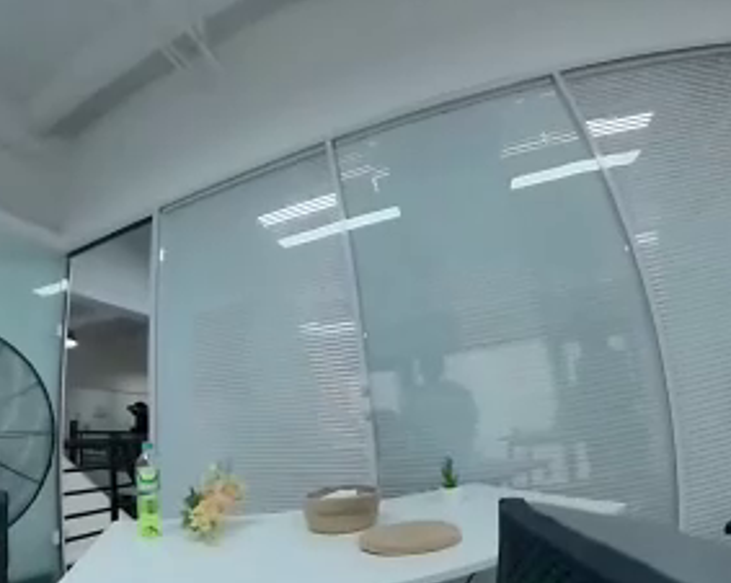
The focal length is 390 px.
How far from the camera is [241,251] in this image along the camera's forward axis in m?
1.818

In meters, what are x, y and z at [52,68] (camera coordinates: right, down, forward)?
(-1.963, -1.587, 1.869)

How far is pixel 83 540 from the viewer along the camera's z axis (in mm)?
1779

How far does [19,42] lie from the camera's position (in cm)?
157.6

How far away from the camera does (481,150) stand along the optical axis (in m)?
1.664

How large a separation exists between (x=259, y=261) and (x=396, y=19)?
1.514 metres

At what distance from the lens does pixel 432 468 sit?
1.378 meters

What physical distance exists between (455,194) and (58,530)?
2.858 metres

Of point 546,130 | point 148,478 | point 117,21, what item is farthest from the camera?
point 117,21

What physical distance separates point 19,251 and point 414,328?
7.628 feet

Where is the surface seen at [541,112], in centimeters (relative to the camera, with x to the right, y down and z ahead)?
(78.1, -75.8, 165.1)

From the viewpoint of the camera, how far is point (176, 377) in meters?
1.713

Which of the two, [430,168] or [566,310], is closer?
[566,310]

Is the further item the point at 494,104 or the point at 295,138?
the point at 295,138

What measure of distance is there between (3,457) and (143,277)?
133.5cm

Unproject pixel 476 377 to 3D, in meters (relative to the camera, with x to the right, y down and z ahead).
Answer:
(0.406, 0.304, 1.435)

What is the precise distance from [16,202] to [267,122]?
5.714 ft

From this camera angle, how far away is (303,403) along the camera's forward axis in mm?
1553

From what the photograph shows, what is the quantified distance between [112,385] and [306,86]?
79.56 inches

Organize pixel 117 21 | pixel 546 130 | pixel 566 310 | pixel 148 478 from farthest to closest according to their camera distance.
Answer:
pixel 117 21 → pixel 546 130 → pixel 566 310 → pixel 148 478

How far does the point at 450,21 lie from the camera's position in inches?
73.71

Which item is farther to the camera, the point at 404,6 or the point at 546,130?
the point at 404,6

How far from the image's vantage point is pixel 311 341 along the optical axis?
1619mm
